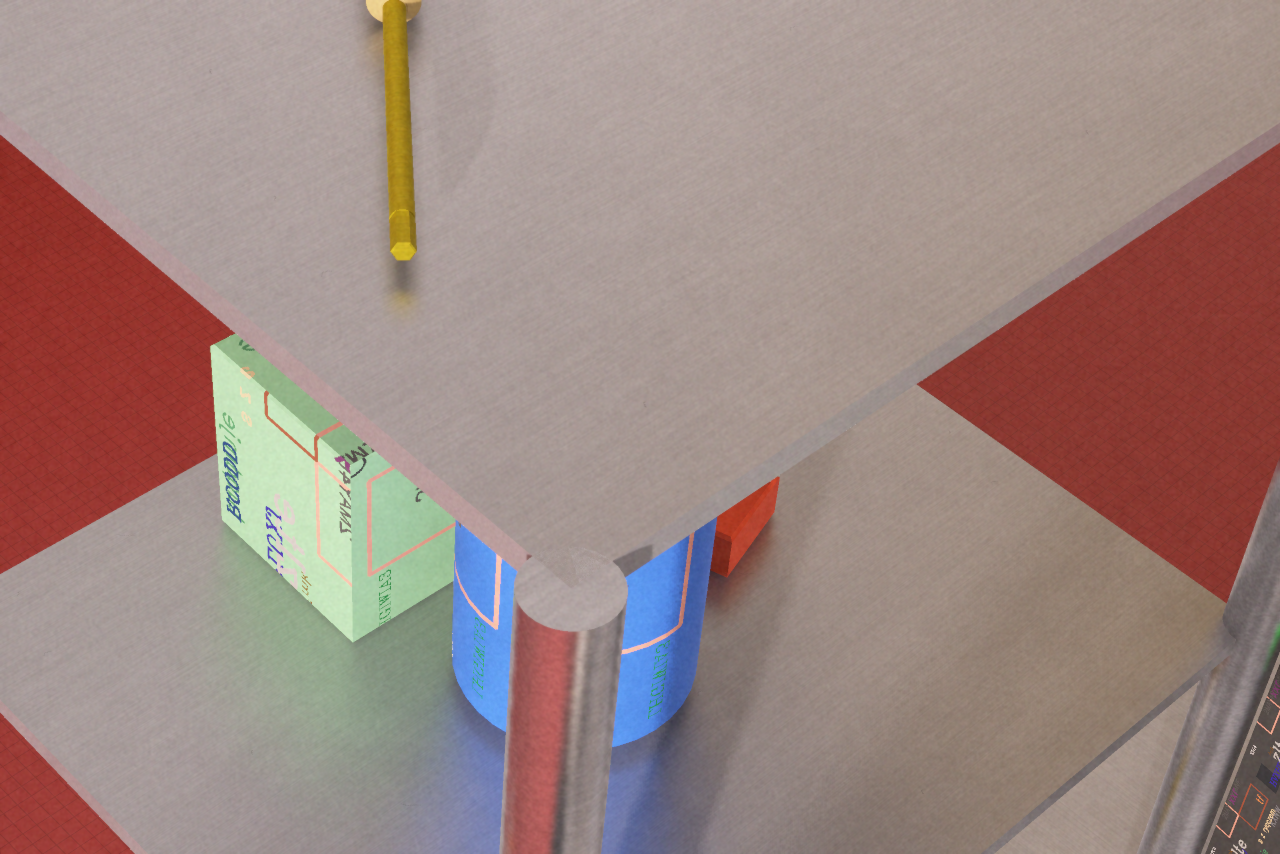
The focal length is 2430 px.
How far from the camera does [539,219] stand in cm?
49.1

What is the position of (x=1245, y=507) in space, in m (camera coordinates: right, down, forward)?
(0.595, 0.079, 2.391)

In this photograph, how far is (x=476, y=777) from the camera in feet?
2.23

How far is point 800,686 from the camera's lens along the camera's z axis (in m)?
0.71

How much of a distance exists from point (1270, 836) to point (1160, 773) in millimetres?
139

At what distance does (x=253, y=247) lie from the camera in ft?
1.57

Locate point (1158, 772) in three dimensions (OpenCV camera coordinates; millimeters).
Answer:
(214, 143, 1005)

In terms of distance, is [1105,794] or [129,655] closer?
[129,655]

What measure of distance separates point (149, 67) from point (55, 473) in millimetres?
1849

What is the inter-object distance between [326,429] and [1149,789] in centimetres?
46.6

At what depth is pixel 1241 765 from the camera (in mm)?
864

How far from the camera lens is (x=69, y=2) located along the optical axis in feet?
1.75

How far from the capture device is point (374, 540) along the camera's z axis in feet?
2.26

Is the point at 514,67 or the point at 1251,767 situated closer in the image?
the point at 514,67

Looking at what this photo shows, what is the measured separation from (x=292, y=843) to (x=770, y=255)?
25.6 centimetres

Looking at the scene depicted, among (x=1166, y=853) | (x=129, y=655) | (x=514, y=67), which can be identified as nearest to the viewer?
(x=514, y=67)

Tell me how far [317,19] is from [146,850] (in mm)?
244

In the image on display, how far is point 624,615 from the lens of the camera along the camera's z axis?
16.55 inches

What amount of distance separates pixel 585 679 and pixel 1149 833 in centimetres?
44.1

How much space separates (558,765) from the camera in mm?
438

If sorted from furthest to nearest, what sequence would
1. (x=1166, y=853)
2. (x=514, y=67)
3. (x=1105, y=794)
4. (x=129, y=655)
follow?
(x=1105, y=794)
(x=1166, y=853)
(x=129, y=655)
(x=514, y=67)

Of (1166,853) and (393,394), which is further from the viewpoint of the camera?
(1166,853)

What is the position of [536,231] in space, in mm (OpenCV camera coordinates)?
(-21, -39, 488)
